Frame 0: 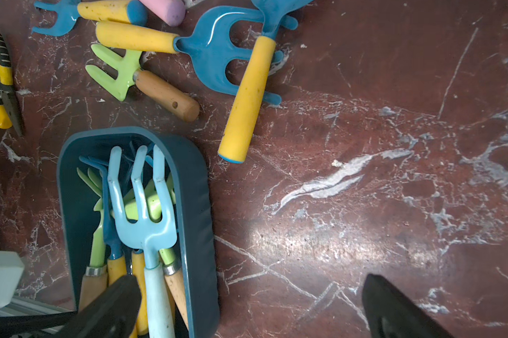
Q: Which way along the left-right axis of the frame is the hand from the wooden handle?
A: Right.
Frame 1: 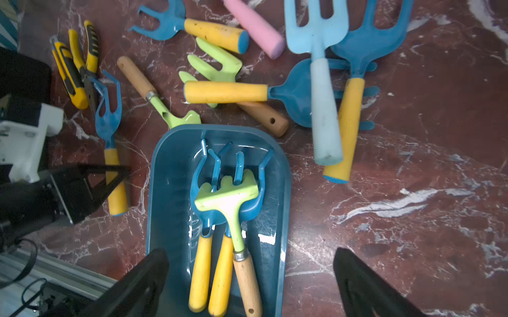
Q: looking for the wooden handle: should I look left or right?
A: Left.
